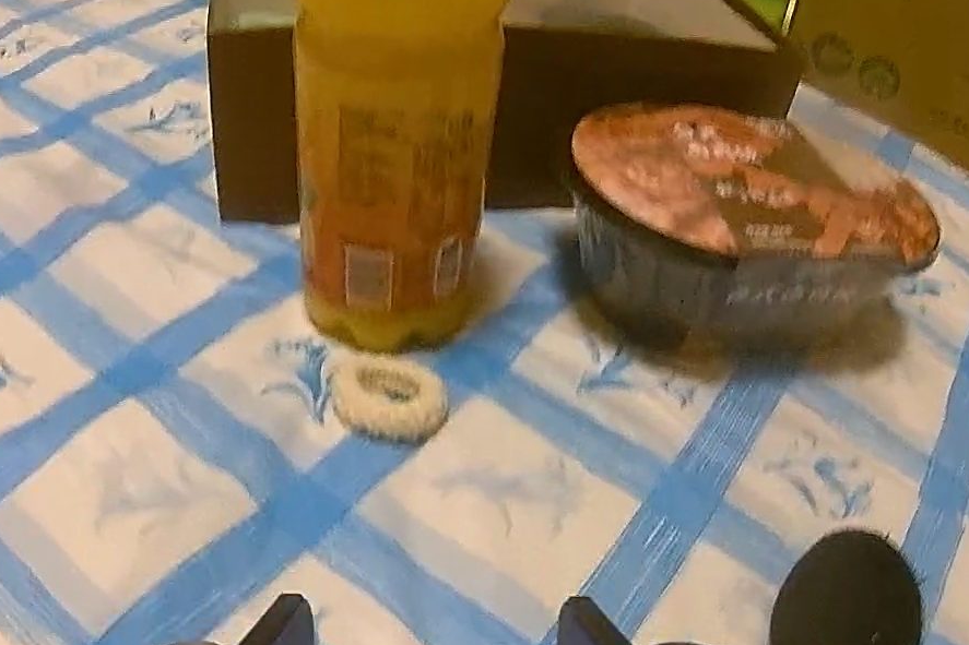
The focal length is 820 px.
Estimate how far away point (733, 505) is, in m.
0.35
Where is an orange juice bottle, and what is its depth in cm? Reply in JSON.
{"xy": [397, 39], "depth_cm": 27.6}
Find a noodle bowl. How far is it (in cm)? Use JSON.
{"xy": [753, 238], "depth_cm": 33.3}
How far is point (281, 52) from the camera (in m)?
0.37
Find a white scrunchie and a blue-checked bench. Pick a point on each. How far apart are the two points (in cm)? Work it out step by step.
White scrunchie: pixel (389, 399), depth ≈ 36.4 cm
Blue-checked bench: pixel (44, 333), depth ≈ 37.6 cm
Difference across the image ≈ 18.0 cm
Depth difference = 37.6 - 36.4 = 1.2 cm
Distance = √(difference across the image² + depth difference²) = √(18.0² + 1.2²) = 18.0 cm
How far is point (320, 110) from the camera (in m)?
0.31
